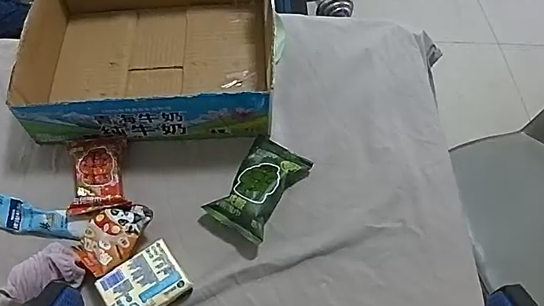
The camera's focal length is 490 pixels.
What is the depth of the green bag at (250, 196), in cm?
60.0
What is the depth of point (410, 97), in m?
0.67
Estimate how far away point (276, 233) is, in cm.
56.1
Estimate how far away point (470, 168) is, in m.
0.95
